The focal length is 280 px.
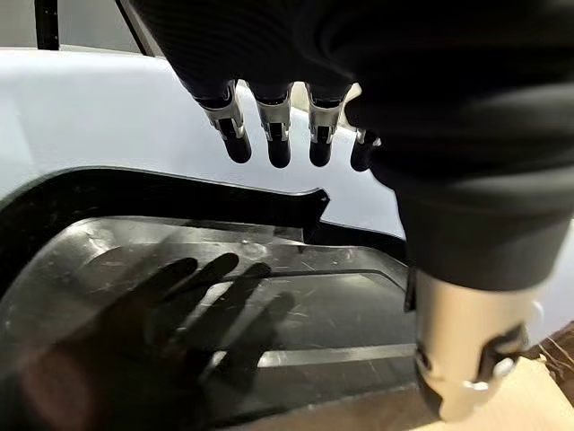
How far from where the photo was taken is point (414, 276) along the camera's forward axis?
69 mm

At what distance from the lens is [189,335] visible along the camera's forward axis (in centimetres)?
11.1

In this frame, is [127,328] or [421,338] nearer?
[421,338]

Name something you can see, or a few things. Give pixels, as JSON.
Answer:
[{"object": "glossy shell", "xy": [225, 297]}]

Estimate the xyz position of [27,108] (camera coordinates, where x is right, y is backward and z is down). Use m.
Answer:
(-0.120, -0.126, -0.056)

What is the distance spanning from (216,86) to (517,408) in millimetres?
208

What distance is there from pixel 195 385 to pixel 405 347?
0.340 feet

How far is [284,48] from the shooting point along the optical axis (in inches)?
2.77

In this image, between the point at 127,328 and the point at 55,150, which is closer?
the point at 127,328

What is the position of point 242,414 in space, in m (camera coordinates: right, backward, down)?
(-0.017, -0.094, 0.061)

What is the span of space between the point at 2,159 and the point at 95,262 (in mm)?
65

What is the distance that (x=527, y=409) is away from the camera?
0.481 ft

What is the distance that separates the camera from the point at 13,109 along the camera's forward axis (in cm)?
12.2

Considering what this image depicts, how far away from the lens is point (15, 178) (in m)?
0.13

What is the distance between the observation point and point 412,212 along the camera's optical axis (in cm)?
6.0

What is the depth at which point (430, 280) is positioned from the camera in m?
0.06

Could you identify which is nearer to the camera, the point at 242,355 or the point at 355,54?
the point at 355,54

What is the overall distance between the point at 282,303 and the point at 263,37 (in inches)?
4.41
